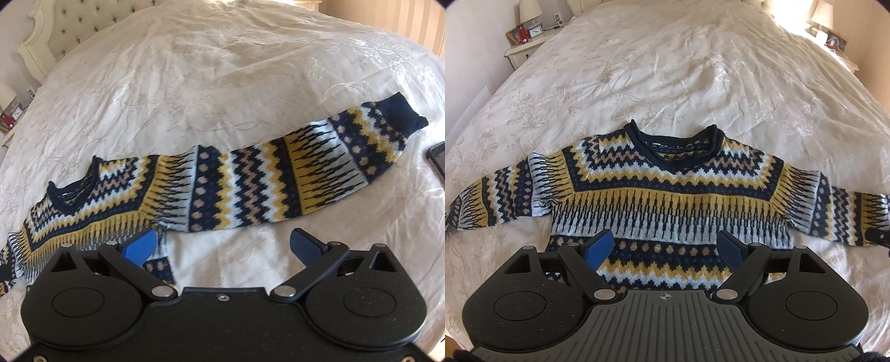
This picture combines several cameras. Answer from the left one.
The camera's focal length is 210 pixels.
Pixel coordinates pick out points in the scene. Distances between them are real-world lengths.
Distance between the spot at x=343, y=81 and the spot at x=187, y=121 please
0.286 meters
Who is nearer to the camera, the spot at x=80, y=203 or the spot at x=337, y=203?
the spot at x=337, y=203
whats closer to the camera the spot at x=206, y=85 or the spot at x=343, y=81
the spot at x=343, y=81
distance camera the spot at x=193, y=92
0.427 meters
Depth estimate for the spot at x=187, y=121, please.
0.377 meters
